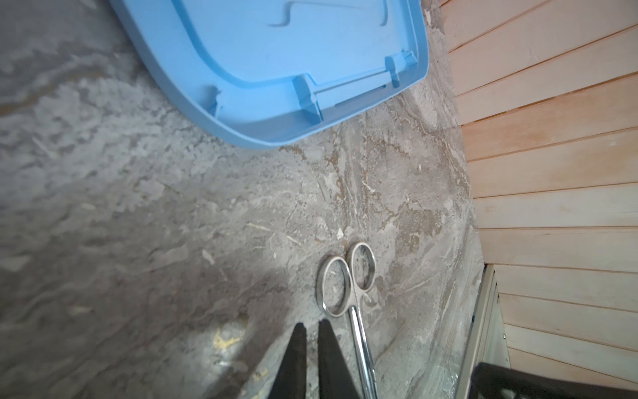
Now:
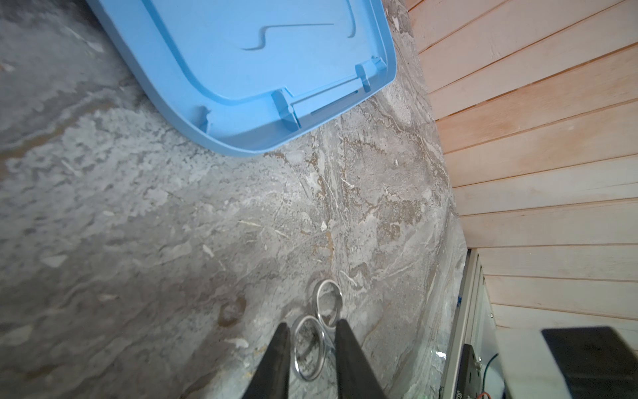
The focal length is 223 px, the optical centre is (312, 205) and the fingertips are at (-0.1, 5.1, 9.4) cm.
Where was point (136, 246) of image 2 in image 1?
[121, 248]
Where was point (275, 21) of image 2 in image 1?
out of view
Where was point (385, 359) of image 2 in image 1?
[395, 384]
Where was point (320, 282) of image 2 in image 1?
[332, 297]
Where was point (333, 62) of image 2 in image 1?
[362, 51]
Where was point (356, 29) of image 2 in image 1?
[388, 17]
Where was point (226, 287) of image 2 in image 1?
[227, 300]
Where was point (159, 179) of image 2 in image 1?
[155, 168]
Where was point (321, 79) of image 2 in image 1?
[348, 68]
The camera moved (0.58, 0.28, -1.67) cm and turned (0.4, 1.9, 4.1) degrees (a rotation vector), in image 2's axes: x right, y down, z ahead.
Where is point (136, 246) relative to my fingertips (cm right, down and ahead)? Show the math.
In image 1: (121, 248)
Lens distortion: small
With the camera's turn undone = (121, 248) rotated by (-0.4, -1.9, -4.1) degrees = (111, 265)
Shift in x = 111 - 136 = -25 px
Pixels from centre = 111 - 312 = -201 px
Depth = (focal length * move right - pixels from centre * move ahead) / shift = (223 * 0.58 - (-201) * (-1.67)) / (-25) = (129.34 - 335.67) / (-25) = -206.33 / (-25) = 8.3 cm
Right of the camera = (x - centre x) * depth / focal length = (136 - 312) * 8.3 / 223 = -6.6 cm
Down from the camera = (y - centre y) * depth / focal length = (246 - 205) * 8.3 / 223 = 1.5 cm
Offset = (right, down, depth) - fingertips = (-6.6, 1.5, 8.3) - (-0.1, 5.1, 9.4) = (-6.5, -3.6, -1.1) cm
Is that point where the fingertips would close? no
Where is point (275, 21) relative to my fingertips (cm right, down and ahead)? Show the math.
In image 1: out of view, so can't triangulate
Depth by eye ~ 13.5 cm
Right of the camera ~ -2.2 cm
Down from the camera ~ -10.4 cm
Offset = (right, down, depth) - fingertips = (-2.2, -10.4, 13.5) - (-0.1, 5.1, 9.4) = (-2.1, -15.5, 4.1) cm
Is that point where the fingertips would close? no
